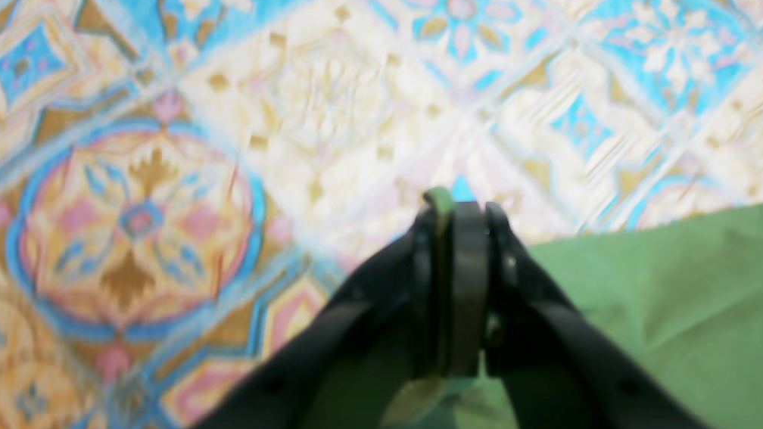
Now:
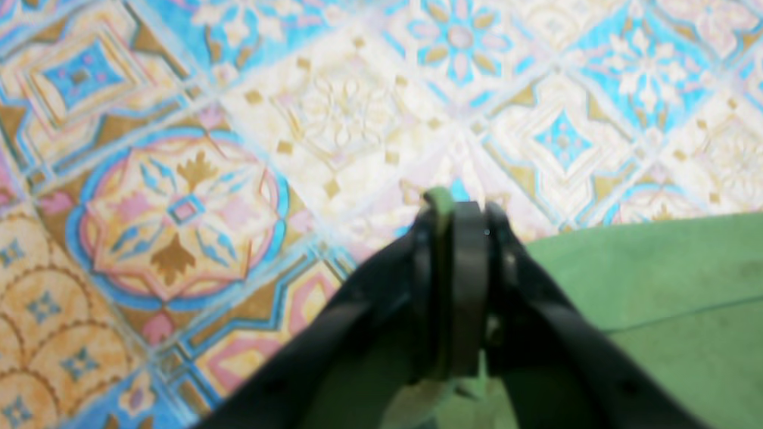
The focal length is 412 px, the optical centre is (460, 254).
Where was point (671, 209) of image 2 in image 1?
[703, 205]
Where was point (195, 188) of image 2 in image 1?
[152, 194]
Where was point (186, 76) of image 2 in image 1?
[136, 58]
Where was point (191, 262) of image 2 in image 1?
[149, 283]
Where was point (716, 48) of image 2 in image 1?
[752, 16]
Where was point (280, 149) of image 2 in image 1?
[253, 144]
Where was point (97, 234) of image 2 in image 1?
[37, 252]
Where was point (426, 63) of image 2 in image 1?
[422, 37]
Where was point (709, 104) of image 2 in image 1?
[745, 82]
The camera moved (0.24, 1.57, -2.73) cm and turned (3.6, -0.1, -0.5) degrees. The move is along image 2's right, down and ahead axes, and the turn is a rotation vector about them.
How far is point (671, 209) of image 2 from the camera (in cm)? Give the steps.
In image 1: (703, 205)
Lens distortion: small
Without the rotation = (703, 205) rotated by (-3.6, 0.1, 0.5) degrees = (703, 233)
Parallax in x = 703 - 671 = 32 px
Pixels from centre = 703 - 460 = 243 px
Depth = (focal length * move right - pixels from centre * move ahead) / parallax = (412 * 0.24 - 243 * (-2.73)) / 32 = (98.88 - (-663.39)) / 32 = 762.27 / 32 = 23.8 cm
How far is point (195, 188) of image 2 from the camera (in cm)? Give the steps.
In image 1: (152, 194)
Lens distortion: small
Without the rotation = (152, 194) rotated by (-3.6, 0.1, 0.5) degrees = (156, 218)
Parallax in x = 156 - 195 = -39 px
Pixels from centre = 156 - 460 = -304 px
Depth = (focal length * move right - pixels from centre * move ahead) / parallax = (412 * 0.24 - (-304) * (-2.73)) / (-39) = (98.88 - 829.92) / (-39) = -731.04 / (-39) = 18.7 cm
